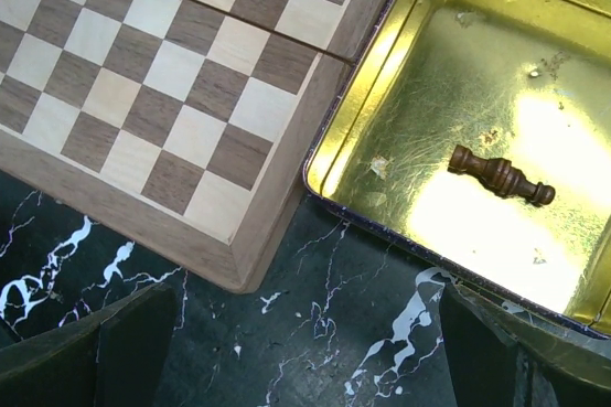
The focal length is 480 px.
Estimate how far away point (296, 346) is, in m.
0.284
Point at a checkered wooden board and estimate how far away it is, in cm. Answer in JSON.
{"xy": [116, 74], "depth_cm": 29.0}
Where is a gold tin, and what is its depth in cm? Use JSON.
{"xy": [583, 71], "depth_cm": 26.7}
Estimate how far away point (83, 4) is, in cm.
29.8
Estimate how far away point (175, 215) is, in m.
0.276
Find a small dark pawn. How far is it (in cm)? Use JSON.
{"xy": [495, 173], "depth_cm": 25.4}
